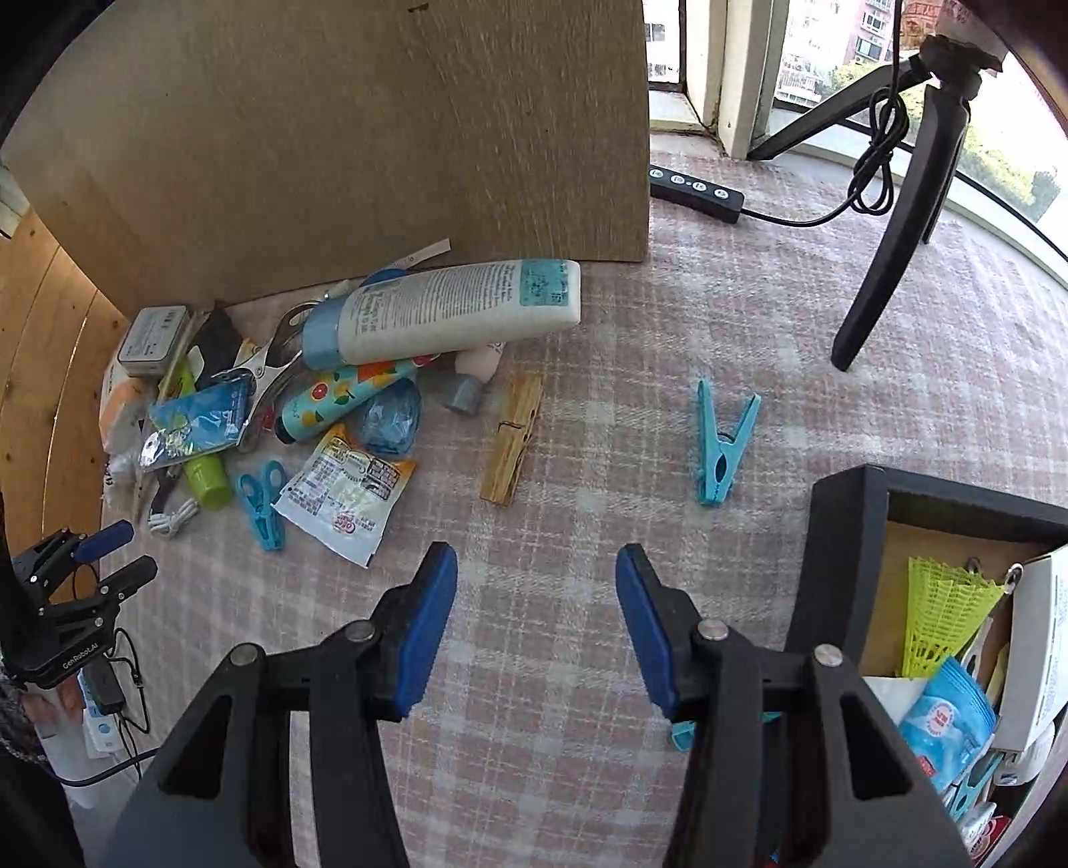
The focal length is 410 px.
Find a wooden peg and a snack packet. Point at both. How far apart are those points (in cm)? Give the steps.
Wooden peg: pixel (514, 448), depth ~ 17.7 cm
Snack packet: pixel (348, 495), depth ~ 17.8 cm
Offset across the image ~ 8.2 cm
Depth offset = 17.8 - 17.7 = 0.1 cm
Distance = sqrt(offset across the image**2 + depth offset**2) = sqrt(8.2**2 + 0.1**2) = 8.2 cm
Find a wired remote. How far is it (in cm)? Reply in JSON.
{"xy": [698, 187], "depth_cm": 19.3}
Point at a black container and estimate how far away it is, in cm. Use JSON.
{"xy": [842, 535], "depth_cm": 12.4}
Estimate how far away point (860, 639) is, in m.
0.10
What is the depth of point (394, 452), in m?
0.19
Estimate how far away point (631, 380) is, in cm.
18.6
